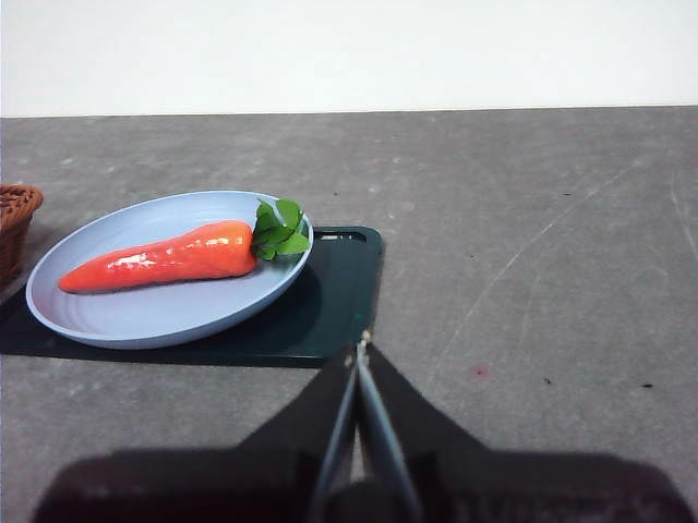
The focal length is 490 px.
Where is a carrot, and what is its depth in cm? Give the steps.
Pixel: (221, 250)
Edges: (89, 292), (301, 221)
Span in the image = √((301 - 89)² + (292 - 221)²) = 224 px
Actual span ≈ 16.1 cm
Distance = focal length × actual span / span in the image = 490 × 16.1 / 224 = 35.2 cm
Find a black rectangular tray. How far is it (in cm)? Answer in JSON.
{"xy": [323, 313], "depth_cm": 33.4}
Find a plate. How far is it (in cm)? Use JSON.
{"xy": [154, 316], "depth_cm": 33.5}
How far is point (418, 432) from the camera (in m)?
0.084
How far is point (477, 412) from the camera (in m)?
0.264
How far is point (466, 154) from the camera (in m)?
0.579
